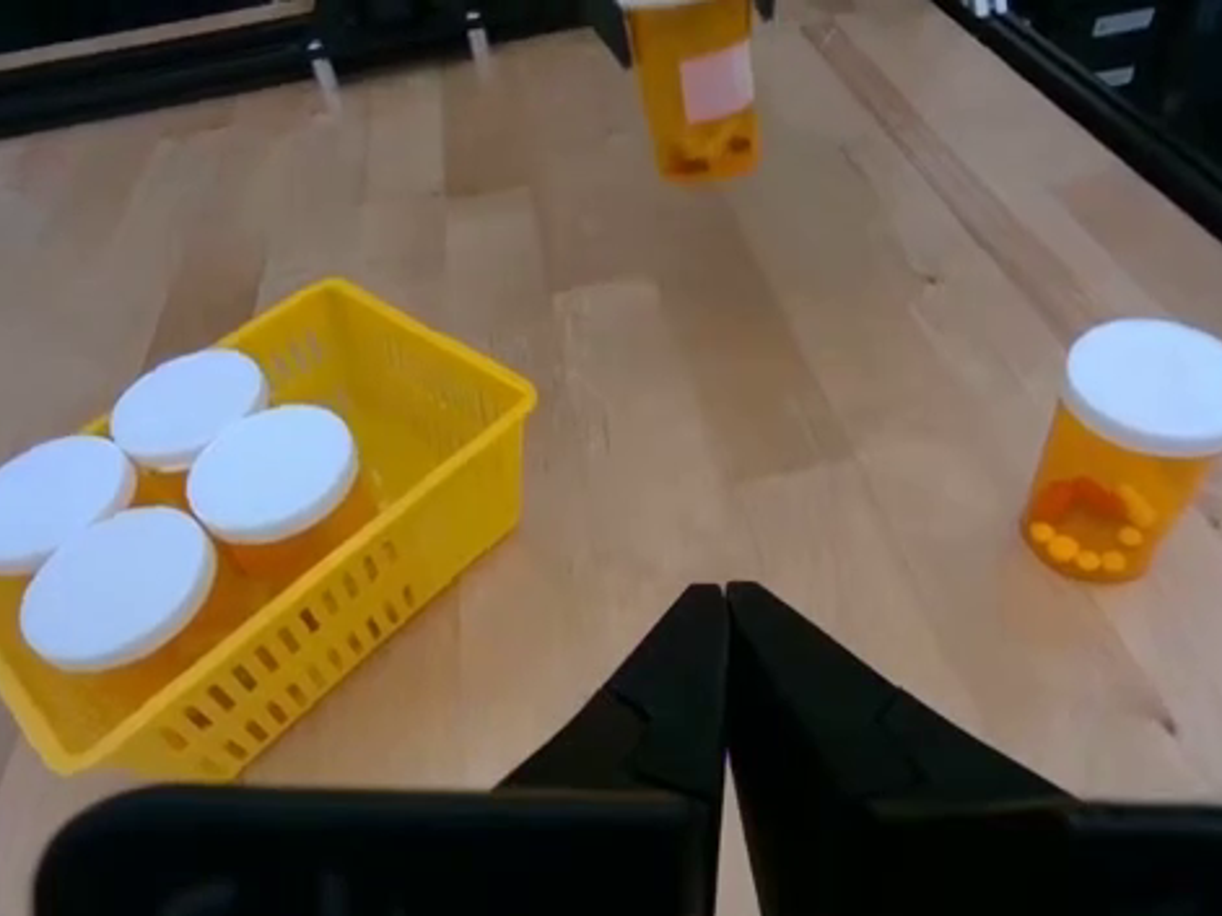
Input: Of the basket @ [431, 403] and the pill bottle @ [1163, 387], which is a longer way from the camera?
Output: basket
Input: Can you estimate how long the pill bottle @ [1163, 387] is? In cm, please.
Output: 7.4
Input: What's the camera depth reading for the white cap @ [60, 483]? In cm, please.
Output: 22.3
